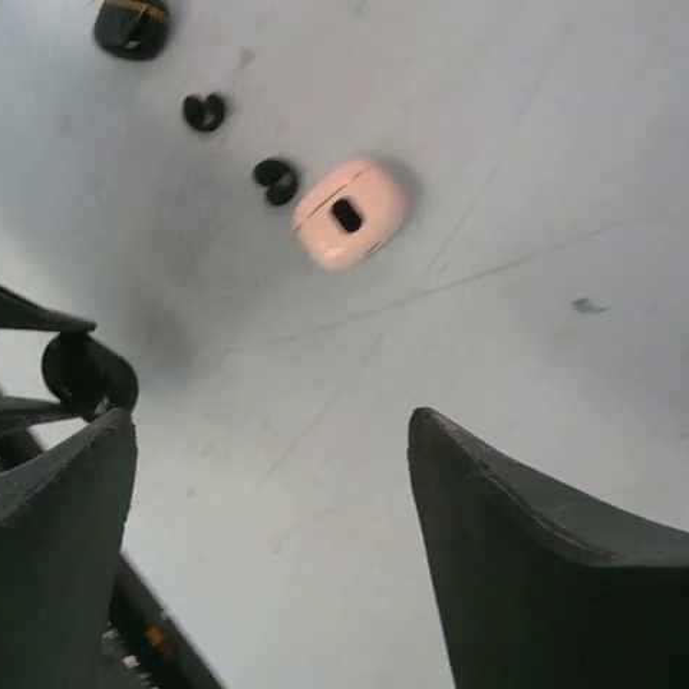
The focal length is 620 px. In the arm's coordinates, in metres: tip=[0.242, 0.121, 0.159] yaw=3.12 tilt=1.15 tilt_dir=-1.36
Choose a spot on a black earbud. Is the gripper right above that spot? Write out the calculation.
Black earbud: pixel (277, 175)
Where the gripper would land: (428, 445)
Offset right in the picture ≈ -0.071 m
Offset up in the picture ≈ 0.146 m
Picture right, in the arm's axes = (cos(yaw), sin(yaw)) = (cos(3.12), sin(3.12)) = (-1.000, 0.022)
Picture up, in the arm's axes = (-sin(yaw), cos(yaw)) = (-0.022, -1.000)
Move = offset right · picture right + offset up · picture up = -0.071 · (-1.000, 0.022) + 0.146 · (-0.022, -1.000) = (0.068, -0.148) m
New position = tip + move = (0.242, 0.121) + (0.068, -0.148) = (0.310, -0.027) m
Length of the move = √(0.068² + (-0.148)²) = 0.163 m
Lined up (within 0.02 m)? 0.163 ≥ 0.02, so no
